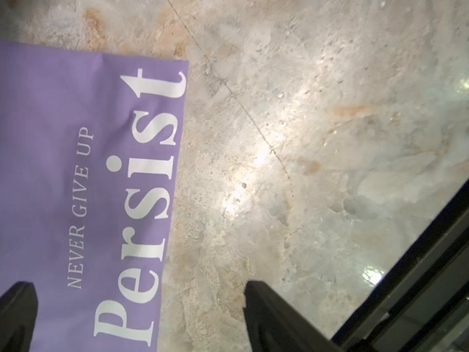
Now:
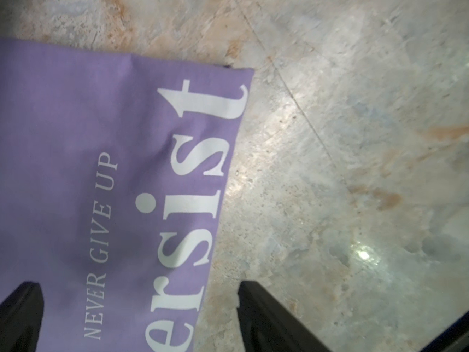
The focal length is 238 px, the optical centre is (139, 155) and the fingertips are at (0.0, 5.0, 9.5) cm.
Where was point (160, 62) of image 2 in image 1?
[122, 57]
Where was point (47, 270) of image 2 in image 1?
[37, 226]
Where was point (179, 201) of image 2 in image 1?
[140, 163]
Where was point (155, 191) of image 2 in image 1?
[121, 154]
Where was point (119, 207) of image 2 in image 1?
[94, 168]
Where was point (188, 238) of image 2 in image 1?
[149, 195]
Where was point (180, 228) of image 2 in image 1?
[142, 185]
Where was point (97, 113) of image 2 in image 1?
[78, 97]
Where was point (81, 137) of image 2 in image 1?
[65, 115]
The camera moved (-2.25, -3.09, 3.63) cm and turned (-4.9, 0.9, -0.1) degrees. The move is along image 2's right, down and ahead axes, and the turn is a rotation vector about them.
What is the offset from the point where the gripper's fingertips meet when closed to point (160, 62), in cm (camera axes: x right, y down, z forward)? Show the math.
Same point in image 1: (122, 57)
Lens distortion: small
With the camera's turn undone = (122, 57) rotated by (4.9, -0.9, 0.1) degrees = (118, 32)
Parallax in x = 118 - 160 = -42 px
Pixels from centre = 118 - 139 = -21 px
Depth = (focal length * move right - pixels from centre * move ahead) / parallax = (238 * (-2.25) - (-21) * 3.63) / (-42) = (-535.5 - (-76.23)) / (-42) = -459.27 / (-42) = 10.9 cm
Right of the camera: about 1.0 cm
Down from the camera: about -4.1 cm
From the fingertips = (right, down, depth) - fingertips = (1.0, -4.1, 10.9) - (0.0, 5.0, 9.5) = (1.0, -9.1, 1.4) cm
Would closing now pinch that exact spot? no
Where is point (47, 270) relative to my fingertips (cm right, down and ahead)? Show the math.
Same point in image 1: (37, 226)
Lens distortion: small
With the camera's turn undone = (37, 226) rotated by (4.9, -0.9, 0.1) degrees = (35, 205)
Parallax in y = 205 - 270 = -65 px
Pixels from centre = 205 - 155 = 50 px
Depth = (focal length * move down - pixels from centre * move ahead) / parallax = (238 * (-3.09) - 50 * 3.63) / (-65) = (-735.42 - 181.5) / (-65) = -916.92 / (-65) = 14.1 cm
Right of the camera: about -5.5 cm
Down from the camera: about 6.4 cm
From the fingertips = (right, down, depth) - fingertips = (-5.5, 6.4, 14.1) - (0.0, 5.0, 9.5) = (-5.5, 1.4, 4.6) cm
Would closing now pinch that exact spot? no
